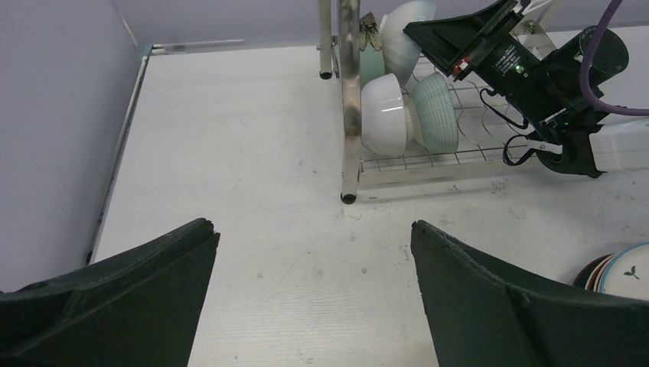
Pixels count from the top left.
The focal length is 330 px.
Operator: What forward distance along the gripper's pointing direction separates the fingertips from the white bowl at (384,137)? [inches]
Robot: approx. 9.1in
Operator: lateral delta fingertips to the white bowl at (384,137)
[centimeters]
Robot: right 8.0cm
